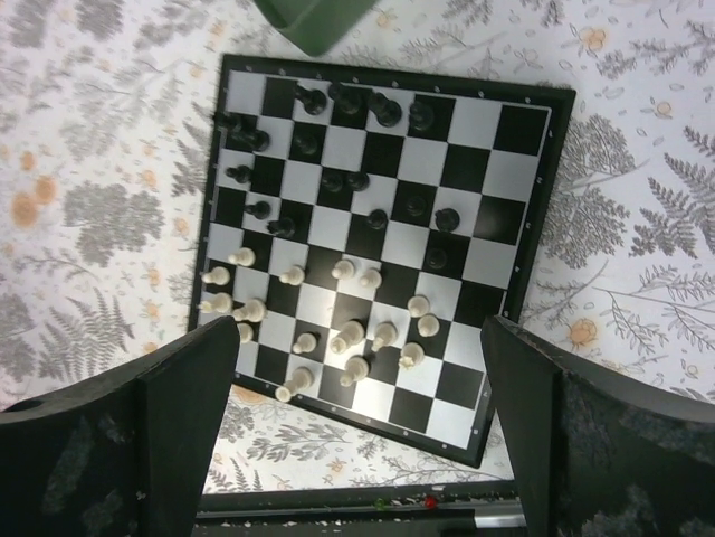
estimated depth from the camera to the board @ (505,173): 30.7 centimetres.
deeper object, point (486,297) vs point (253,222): Point (253,222).
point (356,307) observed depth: 35.2 centimetres.
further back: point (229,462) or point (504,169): Point (229,462).
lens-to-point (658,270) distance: 29.8 centimetres.
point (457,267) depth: 32.4 centimetres.
